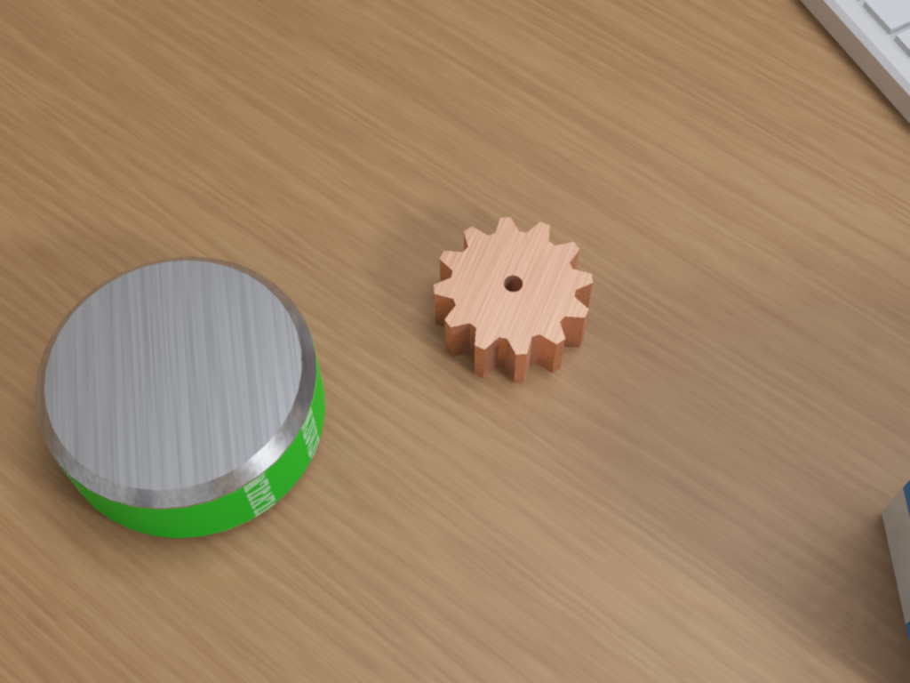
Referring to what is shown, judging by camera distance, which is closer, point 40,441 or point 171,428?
point 171,428

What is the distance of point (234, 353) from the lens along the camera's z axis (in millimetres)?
367

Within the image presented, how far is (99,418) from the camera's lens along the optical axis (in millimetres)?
357

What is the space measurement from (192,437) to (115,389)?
29 mm

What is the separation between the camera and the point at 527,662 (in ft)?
1.175

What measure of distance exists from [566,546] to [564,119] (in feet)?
0.542

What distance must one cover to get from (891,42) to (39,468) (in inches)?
13.28

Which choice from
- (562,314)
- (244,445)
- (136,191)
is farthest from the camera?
(136,191)

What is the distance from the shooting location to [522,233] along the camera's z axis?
40.4 cm

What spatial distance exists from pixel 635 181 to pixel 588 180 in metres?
0.017

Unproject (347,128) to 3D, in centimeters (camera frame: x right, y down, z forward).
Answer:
(-4.0, -7.9, 45.1)

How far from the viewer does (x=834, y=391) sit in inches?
15.70

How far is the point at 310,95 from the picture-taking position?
18.03 inches

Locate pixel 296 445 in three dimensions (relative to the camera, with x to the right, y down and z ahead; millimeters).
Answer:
(-47, 31, 363)

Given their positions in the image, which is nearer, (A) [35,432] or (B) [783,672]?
(B) [783,672]

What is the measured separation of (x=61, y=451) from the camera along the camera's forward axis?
0.354 metres

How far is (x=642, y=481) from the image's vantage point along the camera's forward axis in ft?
1.262
